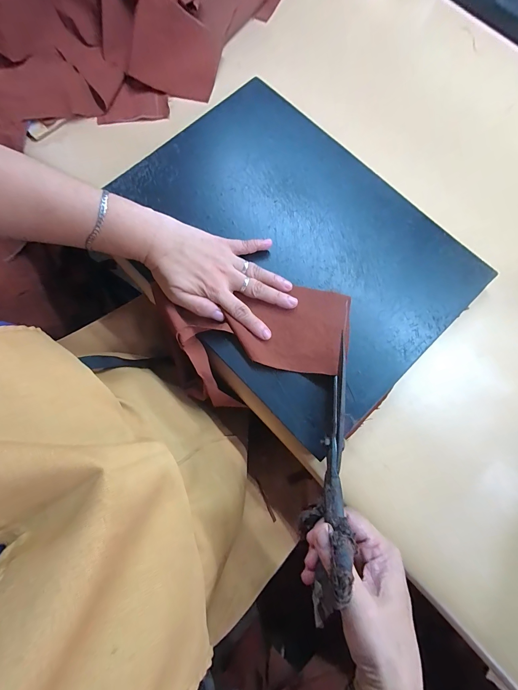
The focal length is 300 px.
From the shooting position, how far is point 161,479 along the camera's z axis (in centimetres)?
18.5

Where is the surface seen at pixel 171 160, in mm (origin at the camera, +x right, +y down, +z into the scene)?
(-111, -234, 376)

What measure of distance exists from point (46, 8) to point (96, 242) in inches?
15.31

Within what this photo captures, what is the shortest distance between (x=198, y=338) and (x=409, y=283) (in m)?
0.248

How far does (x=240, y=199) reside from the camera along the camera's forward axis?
1.197 ft

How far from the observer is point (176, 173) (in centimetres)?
37.2

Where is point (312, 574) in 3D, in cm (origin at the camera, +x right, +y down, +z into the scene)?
(4.5, 19.3, 24.9)

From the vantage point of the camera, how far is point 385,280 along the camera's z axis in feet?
1.118

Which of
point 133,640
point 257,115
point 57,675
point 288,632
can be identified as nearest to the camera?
point 57,675

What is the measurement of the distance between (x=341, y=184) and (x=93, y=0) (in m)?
0.403

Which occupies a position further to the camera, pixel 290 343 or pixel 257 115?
pixel 257 115

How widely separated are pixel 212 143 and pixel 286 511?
0.491 m

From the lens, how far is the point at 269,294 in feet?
1.061

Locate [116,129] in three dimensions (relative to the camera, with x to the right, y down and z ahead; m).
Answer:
(-0.199, -0.302, 0.413)

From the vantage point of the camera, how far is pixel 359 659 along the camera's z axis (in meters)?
0.203

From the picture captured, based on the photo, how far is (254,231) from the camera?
355mm

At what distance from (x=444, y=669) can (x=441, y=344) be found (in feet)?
1.655

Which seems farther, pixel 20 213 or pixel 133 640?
pixel 20 213

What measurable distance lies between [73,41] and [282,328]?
0.503m

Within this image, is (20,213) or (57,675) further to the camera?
(20,213)

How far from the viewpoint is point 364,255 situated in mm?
350

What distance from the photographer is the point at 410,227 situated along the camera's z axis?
0.356m

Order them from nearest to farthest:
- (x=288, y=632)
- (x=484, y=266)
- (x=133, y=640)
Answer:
(x=133, y=640)
(x=484, y=266)
(x=288, y=632)
